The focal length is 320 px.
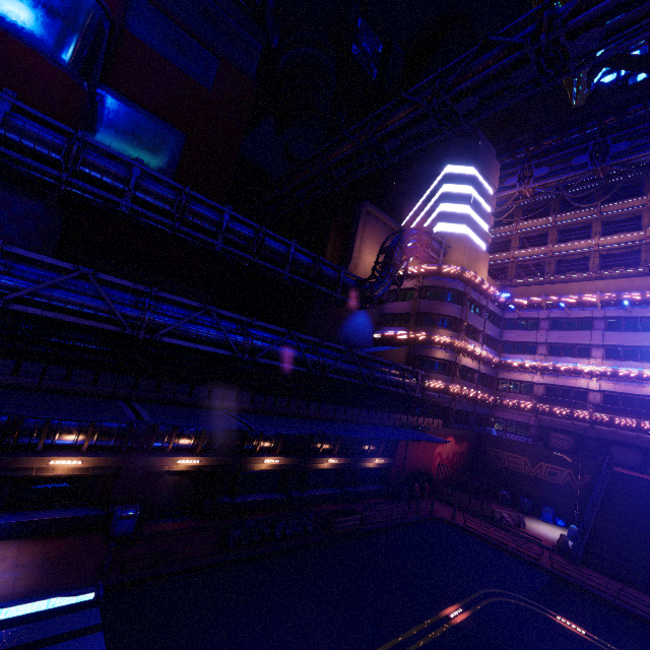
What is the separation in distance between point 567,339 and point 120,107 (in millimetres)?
47568

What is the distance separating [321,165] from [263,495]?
23108 mm

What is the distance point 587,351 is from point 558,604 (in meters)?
27.5

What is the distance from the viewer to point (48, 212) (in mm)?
15891

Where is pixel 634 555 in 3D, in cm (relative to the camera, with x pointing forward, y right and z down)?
(2091, 1989, 1480)

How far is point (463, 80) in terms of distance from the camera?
16.6m

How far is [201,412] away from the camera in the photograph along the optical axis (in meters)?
14.7

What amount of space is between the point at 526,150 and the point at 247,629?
58.6m

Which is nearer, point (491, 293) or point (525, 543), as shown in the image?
point (525, 543)

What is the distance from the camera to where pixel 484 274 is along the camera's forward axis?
3981cm

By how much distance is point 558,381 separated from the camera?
35.6 meters

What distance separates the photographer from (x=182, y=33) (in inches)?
1099

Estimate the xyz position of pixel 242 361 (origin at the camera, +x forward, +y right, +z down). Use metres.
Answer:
(18.36, -4.68, 2.04)

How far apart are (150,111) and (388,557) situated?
35.4 metres

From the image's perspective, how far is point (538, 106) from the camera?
67.7 metres

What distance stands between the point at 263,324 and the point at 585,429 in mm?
34926

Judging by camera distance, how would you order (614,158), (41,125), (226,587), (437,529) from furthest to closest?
(614,158)
(437,529)
(41,125)
(226,587)

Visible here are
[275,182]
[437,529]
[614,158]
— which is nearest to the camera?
[437,529]

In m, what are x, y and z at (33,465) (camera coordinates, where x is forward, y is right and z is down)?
(12.68, -11.39, 5.49)

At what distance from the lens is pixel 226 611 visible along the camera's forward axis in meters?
11.3

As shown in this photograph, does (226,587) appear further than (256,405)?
No

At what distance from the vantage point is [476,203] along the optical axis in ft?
126

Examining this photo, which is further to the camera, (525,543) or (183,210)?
(525,543)
